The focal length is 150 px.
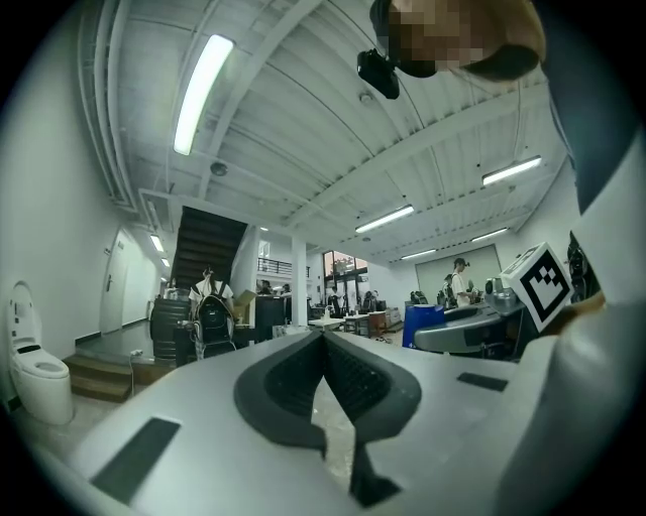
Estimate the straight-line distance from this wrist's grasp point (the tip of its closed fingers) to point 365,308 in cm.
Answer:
536.9

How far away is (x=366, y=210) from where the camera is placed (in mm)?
3056

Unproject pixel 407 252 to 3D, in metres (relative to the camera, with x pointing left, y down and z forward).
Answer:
(-3.032, -0.207, 4.986)

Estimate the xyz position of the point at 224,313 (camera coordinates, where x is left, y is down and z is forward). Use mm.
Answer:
(954, 552, 1319)

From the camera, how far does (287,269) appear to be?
494.4cm

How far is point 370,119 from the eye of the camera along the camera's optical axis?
1318 mm

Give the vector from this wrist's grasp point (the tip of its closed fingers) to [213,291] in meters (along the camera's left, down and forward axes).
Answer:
(1.105, 0.289, 1.246)

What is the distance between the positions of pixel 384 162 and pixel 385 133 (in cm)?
37.3

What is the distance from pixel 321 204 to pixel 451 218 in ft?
11.552

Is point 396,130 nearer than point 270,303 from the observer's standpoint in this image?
Yes

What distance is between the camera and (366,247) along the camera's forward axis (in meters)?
4.875

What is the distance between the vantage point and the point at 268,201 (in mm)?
2609

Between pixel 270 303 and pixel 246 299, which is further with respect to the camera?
pixel 270 303

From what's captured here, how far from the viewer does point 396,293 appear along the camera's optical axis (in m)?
5.209

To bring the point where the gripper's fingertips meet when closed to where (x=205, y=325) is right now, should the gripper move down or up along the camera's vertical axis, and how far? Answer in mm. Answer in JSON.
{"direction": "down", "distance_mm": 579}

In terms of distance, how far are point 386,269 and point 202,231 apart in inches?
229.52

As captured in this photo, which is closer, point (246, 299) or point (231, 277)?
point (246, 299)

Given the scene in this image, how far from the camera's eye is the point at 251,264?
2.716m

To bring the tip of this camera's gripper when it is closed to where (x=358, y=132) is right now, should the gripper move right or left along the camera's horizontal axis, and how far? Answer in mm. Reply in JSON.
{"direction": "right", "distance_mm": 436}

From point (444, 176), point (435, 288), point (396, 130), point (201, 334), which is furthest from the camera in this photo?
point (435, 288)

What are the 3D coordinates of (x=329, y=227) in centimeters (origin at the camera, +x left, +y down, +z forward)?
(-20.2, -76.2, 368.9)

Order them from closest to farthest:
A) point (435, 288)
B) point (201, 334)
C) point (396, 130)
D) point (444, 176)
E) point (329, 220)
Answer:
point (201, 334)
point (396, 130)
point (444, 176)
point (329, 220)
point (435, 288)

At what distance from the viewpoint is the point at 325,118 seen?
4.315 feet

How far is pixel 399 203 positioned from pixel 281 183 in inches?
90.05

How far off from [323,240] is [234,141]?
2.980 m

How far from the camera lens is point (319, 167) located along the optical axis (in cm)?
199.8

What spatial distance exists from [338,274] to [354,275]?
20.91 inches
